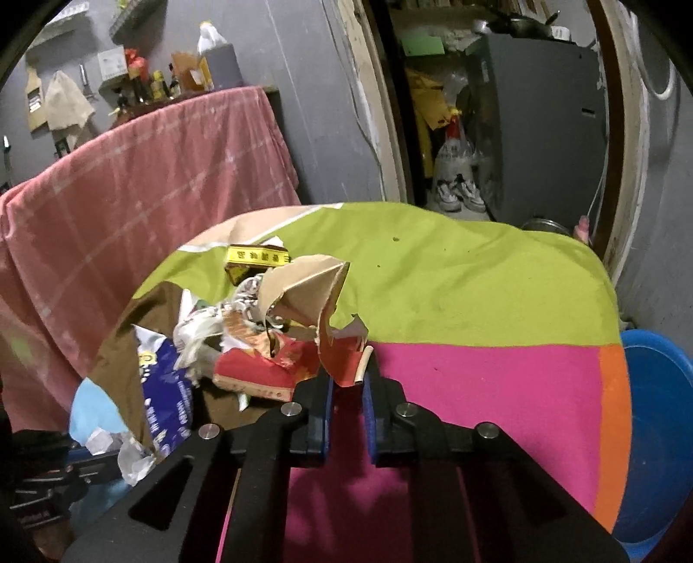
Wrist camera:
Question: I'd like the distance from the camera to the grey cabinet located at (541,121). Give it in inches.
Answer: 23.2 inches, roughly.

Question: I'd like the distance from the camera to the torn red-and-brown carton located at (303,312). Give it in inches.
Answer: 3.9 inches, roughly.

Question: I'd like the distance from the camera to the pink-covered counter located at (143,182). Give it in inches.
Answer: 10.9 inches, roughly.

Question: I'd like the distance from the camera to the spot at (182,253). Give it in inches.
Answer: 11.3 inches, roughly.

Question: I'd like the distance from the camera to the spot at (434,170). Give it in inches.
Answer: 54.1 inches, roughly.

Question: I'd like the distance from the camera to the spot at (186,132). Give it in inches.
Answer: 12.9 inches, roughly.

